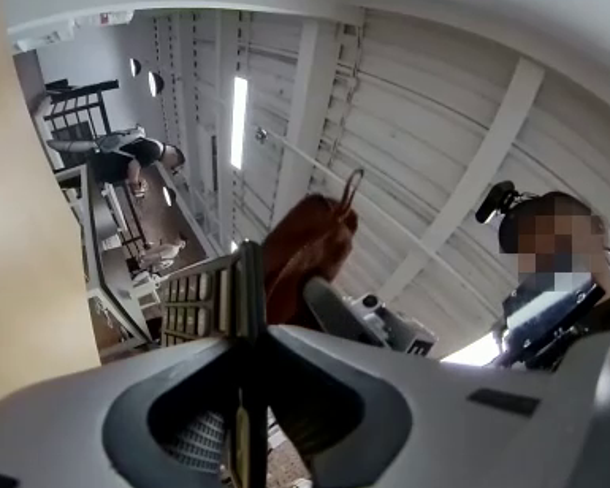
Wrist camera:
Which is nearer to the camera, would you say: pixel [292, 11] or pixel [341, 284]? pixel [292, 11]
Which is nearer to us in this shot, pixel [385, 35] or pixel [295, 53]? pixel [385, 35]
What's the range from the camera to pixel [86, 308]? 0.47 m
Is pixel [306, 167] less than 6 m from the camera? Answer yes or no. yes
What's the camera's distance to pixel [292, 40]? 2.16 m
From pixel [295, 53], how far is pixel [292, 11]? 1.24 m
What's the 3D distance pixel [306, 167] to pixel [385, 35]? 1.65 m
